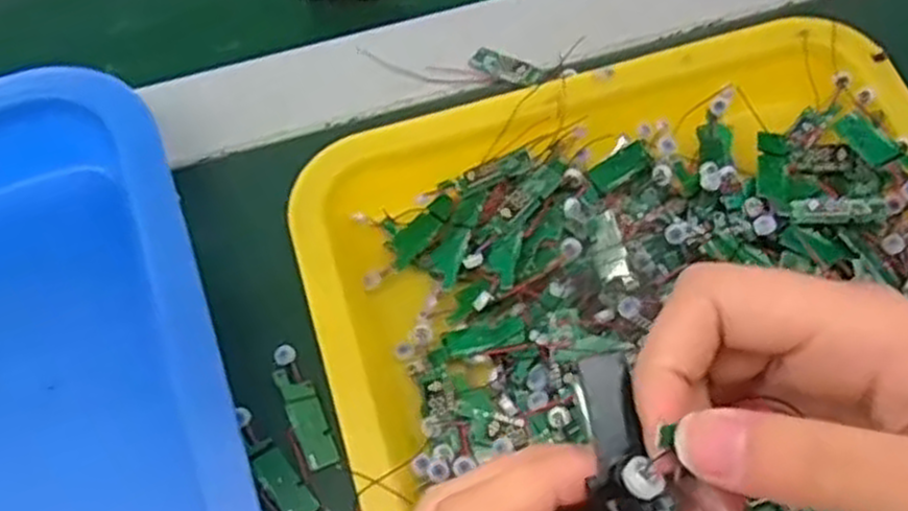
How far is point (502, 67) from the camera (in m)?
0.387
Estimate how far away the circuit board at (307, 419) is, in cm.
32.6
